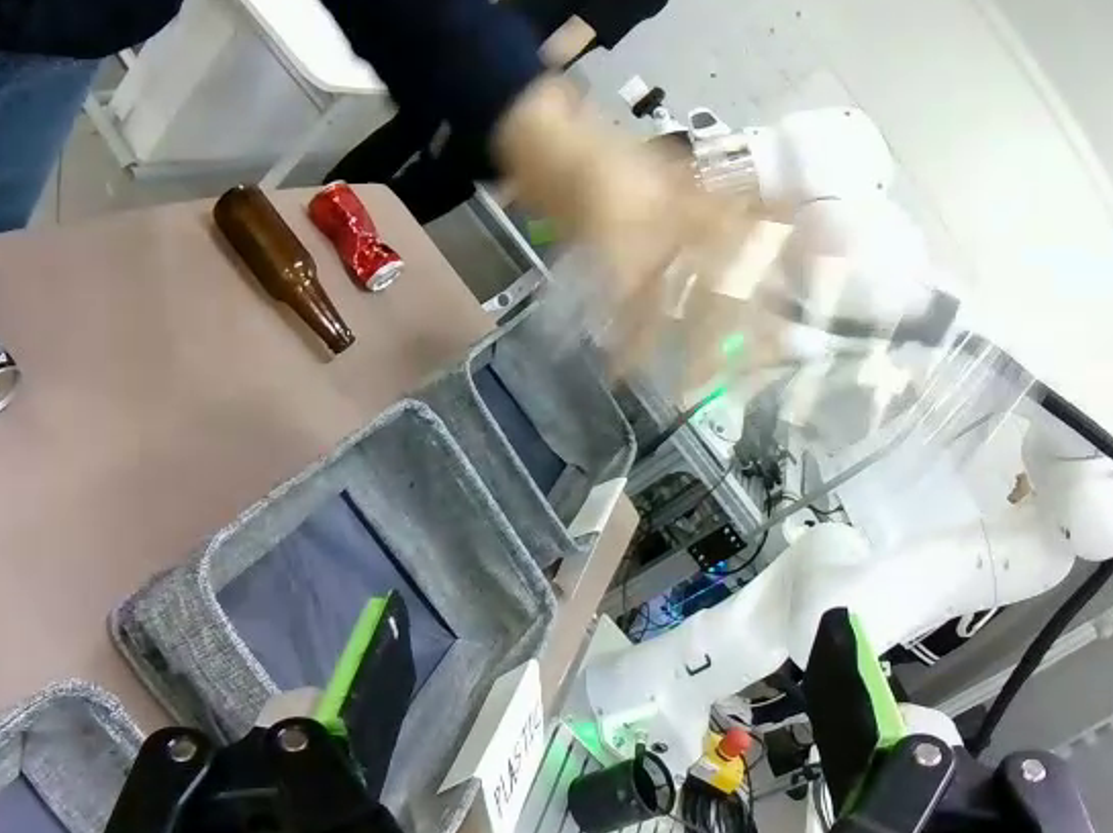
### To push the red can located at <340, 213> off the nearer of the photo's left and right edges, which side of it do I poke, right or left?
Right

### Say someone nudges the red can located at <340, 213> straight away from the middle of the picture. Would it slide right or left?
Left

